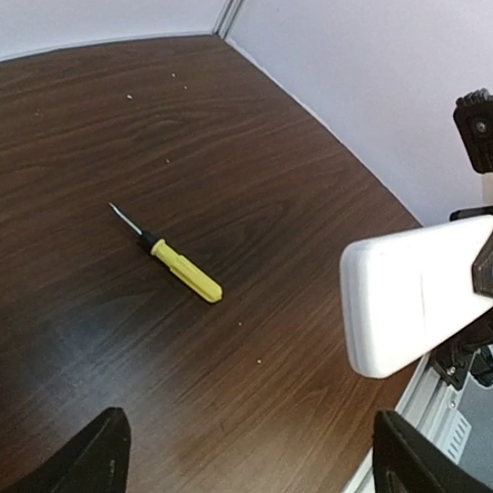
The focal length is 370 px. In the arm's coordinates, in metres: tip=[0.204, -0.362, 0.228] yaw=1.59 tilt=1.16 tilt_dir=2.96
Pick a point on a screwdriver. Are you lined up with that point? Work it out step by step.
Screwdriver: at (156, 247)
Where the gripper would land if it went straight down: (135, 467)
Error right in the picture ≈ -0.011 m (measured parallel to the ground, though from here the point appears right of the landing spot)
Error up in the picture ≈ 0.202 m
Picture right, in the arm's axes = (cos(yaw), sin(yaw)) = (cos(1.59), sin(1.59)) = (-0.019, 1.000)
Picture up, in the arm's axes = (-sin(yaw), cos(yaw)) = (-1.000, -0.019)
Move = error right × picture right + error up × picture up = -0.011 × (-0.019, 1.000) + 0.202 × (-1.000, -0.019) = (-0.202, -0.015) m
Target = tip + move = (0.204, -0.362) + (-0.202, -0.015) = (0.002, -0.377) m
Distance to move = √((-0.202)² + (-0.015)²) = 0.203 m
Lined up (within 0.02 m)? 0.203 ≥ 0.02, so no
